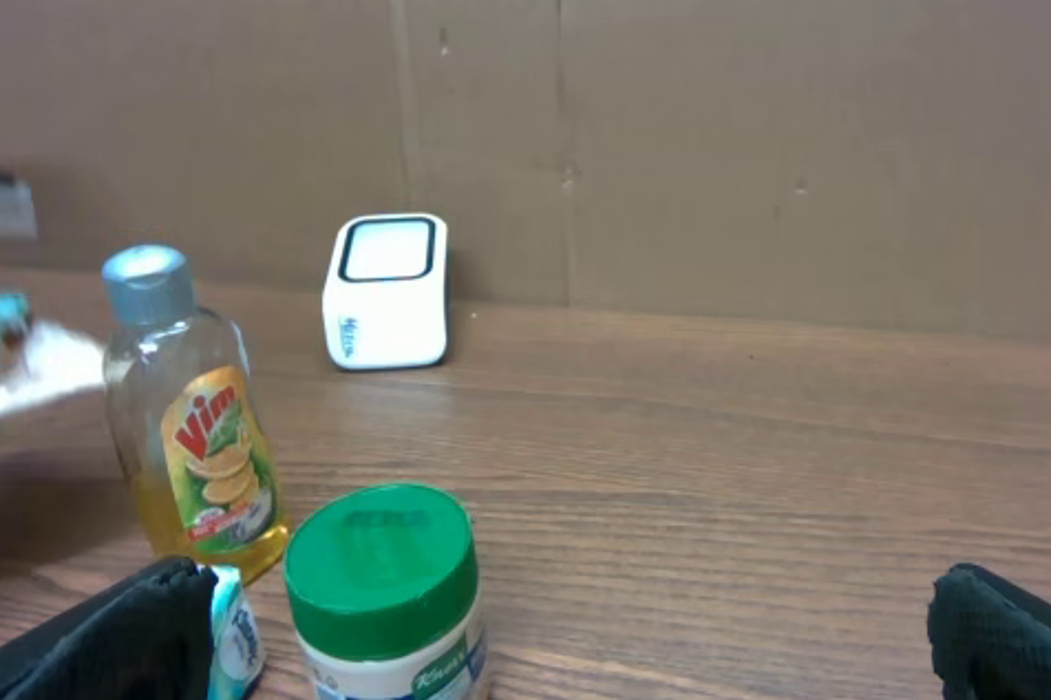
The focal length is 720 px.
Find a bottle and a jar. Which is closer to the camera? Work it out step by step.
Bottle: pixel (190, 444), depth ≈ 30.9 cm
Jar: pixel (383, 559), depth ≈ 24.7 cm
Depths: 24.7 < 30.9
Closer: jar
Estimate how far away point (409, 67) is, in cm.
60.3
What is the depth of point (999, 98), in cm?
50.8
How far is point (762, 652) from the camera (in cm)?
30.8
